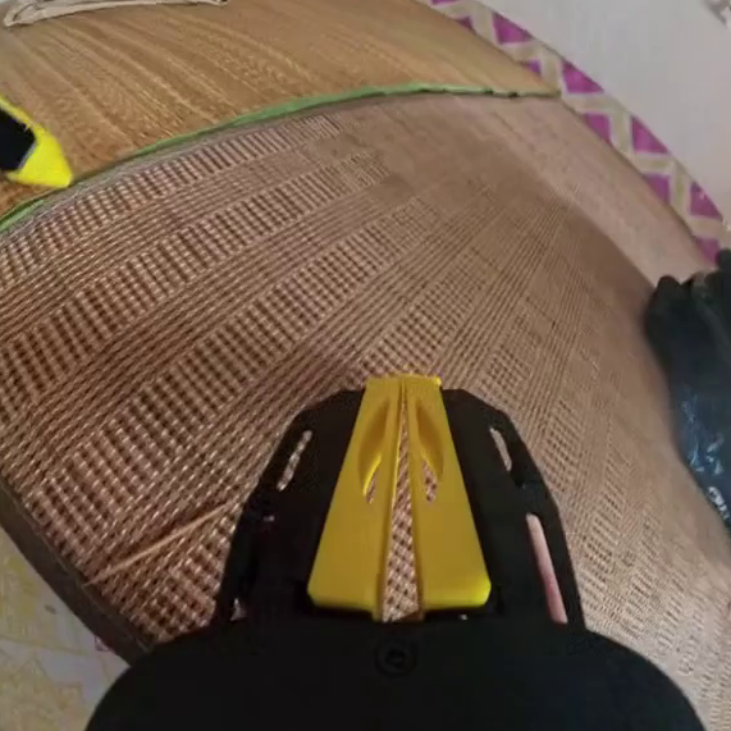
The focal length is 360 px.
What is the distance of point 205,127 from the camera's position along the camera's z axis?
0.329 metres

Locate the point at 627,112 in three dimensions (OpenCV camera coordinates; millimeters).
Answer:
(1372, -1423, 1375)

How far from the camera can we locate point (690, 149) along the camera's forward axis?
1.265 metres

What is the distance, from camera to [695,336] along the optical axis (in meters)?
0.407

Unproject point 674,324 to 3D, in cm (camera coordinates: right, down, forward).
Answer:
(47.9, -7.2, 44.0)

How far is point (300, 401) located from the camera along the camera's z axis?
0.816 ft

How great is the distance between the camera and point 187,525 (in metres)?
0.190

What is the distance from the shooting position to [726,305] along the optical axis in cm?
37.1

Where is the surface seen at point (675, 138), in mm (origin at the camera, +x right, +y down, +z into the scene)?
(1623, -1277, 1289)

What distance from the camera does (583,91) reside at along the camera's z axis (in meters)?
1.456

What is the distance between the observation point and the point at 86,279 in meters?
0.222

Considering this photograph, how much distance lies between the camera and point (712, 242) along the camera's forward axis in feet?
4.650
